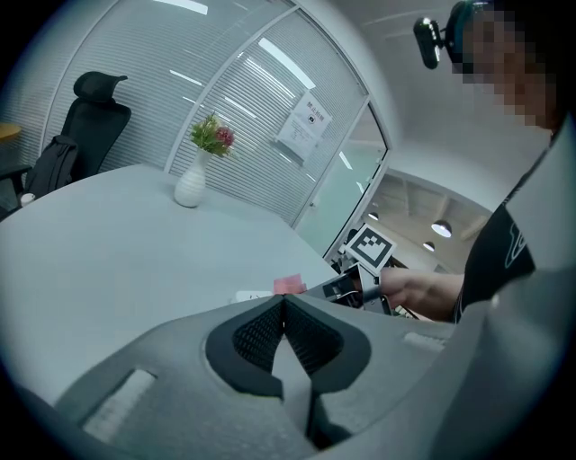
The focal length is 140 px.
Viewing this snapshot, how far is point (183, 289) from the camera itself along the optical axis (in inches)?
6.95

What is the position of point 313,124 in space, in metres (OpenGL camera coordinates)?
(0.221, 0.871, -0.953)

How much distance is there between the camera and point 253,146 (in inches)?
33.11

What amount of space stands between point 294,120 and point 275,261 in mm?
1035

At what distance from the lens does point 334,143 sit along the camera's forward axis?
1.14 meters

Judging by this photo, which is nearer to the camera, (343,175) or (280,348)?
(280,348)

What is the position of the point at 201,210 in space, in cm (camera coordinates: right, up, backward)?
(-32.6, 7.0, -46.4)

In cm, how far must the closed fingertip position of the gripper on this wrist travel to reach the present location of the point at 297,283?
14.0

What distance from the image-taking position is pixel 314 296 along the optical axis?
208mm

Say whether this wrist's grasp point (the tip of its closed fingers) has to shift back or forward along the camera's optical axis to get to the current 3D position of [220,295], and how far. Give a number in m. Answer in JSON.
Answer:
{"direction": "forward", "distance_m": 0.102}

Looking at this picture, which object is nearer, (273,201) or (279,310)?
(279,310)

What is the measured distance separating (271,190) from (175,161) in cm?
70.3

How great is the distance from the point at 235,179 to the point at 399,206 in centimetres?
499.0

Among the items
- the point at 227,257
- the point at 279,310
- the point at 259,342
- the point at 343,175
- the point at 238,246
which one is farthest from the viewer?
the point at 343,175

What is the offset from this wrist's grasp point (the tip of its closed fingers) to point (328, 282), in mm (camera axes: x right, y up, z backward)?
(60, -35, -100)

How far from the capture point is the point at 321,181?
129.5cm

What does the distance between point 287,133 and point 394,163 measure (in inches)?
77.21

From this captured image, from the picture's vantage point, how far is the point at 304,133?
0.96m

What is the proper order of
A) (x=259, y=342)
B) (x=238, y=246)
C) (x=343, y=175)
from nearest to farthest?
(x=259, y=342) → (x=238, y=246) → (x=343, y=175)

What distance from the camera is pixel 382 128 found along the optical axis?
1390 mm

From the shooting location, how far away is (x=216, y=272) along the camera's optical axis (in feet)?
0.83

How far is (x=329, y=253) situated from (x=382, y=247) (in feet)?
6.43

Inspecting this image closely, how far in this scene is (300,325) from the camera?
0.08 meters

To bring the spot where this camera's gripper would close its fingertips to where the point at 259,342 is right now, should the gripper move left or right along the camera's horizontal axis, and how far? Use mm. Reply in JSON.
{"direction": "left", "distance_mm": 26}

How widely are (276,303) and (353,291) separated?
157 mm

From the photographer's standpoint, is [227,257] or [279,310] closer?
[279,310]

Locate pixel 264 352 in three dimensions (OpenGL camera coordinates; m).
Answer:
(-0.016, -0.088, -0.075)
